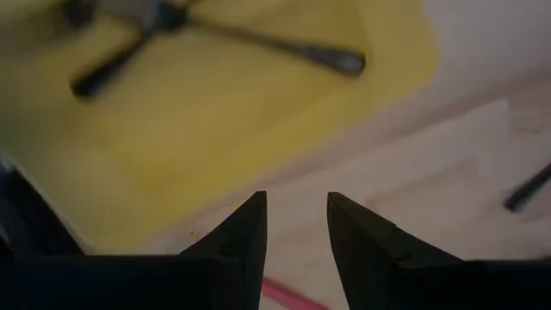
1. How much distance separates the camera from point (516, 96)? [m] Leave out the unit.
0.254
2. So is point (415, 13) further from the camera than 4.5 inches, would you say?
yep
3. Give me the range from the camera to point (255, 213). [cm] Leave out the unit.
8.1
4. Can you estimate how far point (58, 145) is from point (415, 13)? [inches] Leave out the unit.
12.3
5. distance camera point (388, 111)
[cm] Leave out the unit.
24.8
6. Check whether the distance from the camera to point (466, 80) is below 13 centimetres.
nope
